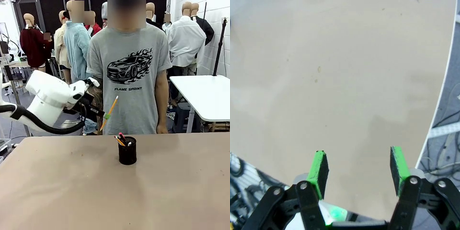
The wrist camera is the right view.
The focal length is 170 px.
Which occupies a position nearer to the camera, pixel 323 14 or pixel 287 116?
pixel 323 14

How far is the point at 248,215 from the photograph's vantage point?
695 millimetres

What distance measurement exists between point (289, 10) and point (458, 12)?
1.187 m

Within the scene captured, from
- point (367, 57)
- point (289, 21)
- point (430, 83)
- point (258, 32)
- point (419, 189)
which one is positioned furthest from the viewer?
point (258, 32)

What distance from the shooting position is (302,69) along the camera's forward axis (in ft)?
1.093

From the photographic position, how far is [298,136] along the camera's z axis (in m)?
0.362

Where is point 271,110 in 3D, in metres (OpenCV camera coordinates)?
(-0.167, -0.011, 0.374)

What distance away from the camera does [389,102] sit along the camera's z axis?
295mm

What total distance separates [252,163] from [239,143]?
0.069m

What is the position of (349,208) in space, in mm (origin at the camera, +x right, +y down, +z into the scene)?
(8, 214, 360)

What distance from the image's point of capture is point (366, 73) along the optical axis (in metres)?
0.298

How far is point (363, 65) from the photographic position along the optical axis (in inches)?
11.69

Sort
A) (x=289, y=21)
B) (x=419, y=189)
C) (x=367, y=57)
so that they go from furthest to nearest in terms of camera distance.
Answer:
(x=289, y=21) → (x=367, y=57) → (x=419, y=189)

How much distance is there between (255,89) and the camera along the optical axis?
14.92 inches

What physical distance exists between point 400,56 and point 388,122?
0.117 meters

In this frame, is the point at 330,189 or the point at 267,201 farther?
the point at 330,189

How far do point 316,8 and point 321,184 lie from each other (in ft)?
1.070

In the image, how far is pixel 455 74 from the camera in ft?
3.239

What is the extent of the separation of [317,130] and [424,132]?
20.4 cm

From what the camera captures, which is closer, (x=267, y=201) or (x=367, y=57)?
(x=267, y=201)

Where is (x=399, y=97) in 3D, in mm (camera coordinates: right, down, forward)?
(93, -30, 288)

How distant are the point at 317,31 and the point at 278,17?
116mm

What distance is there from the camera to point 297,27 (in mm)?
322
